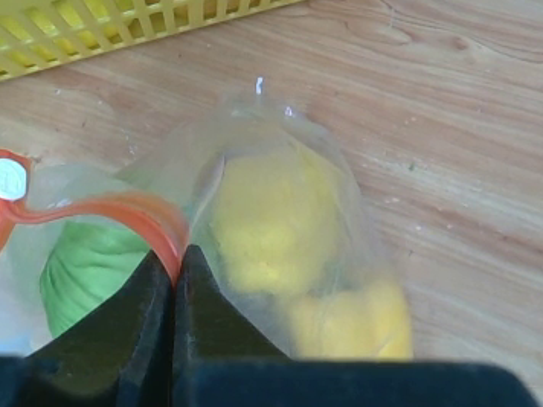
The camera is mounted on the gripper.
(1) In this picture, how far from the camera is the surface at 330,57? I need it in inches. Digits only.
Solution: 15.5
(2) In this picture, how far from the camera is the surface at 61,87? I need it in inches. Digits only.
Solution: 15.0
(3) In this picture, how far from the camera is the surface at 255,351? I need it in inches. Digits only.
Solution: 3.3
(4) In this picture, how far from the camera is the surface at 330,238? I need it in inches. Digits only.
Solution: 12.3
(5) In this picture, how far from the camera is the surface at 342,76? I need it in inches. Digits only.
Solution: 15.5
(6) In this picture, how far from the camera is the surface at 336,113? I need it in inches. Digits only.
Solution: 15.4
